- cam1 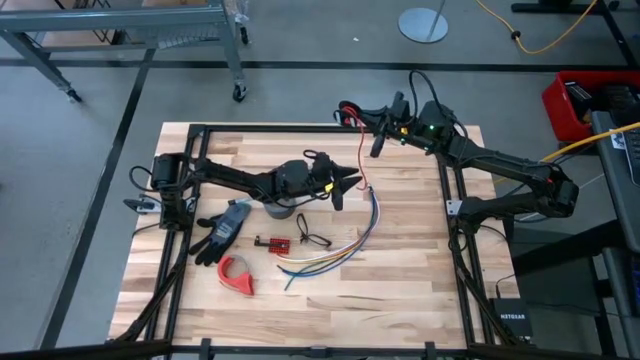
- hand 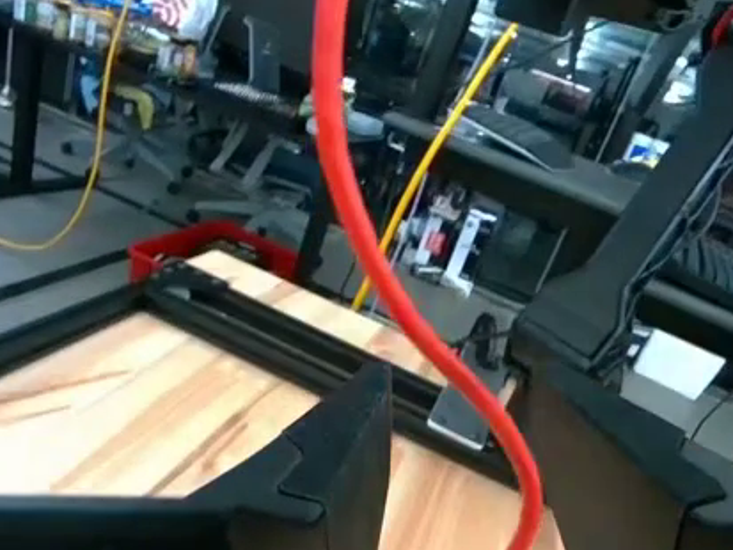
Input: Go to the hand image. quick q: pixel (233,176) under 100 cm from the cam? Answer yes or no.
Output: No
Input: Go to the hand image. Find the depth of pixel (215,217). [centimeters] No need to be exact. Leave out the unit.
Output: 285
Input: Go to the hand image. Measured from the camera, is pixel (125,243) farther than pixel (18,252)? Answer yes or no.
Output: Yes
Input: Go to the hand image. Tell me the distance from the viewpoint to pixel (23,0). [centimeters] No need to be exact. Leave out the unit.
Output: 188
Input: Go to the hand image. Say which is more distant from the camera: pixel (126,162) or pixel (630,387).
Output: pixel (126,162)
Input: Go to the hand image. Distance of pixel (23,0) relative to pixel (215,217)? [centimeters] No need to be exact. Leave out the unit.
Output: 119
